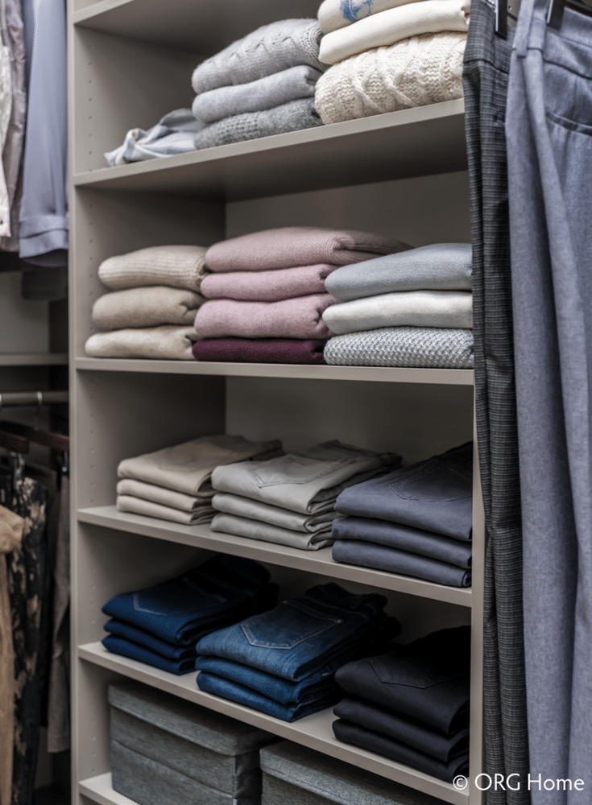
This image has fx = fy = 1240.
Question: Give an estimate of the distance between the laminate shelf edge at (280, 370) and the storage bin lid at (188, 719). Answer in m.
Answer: 0.73m.

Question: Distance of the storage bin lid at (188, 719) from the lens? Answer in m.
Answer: 2.39m.

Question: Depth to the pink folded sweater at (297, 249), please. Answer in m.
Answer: 2.21m.

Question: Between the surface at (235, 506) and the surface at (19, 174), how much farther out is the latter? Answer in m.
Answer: 0.36m.

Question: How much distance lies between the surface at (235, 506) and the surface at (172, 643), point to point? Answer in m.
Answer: 0.33m.

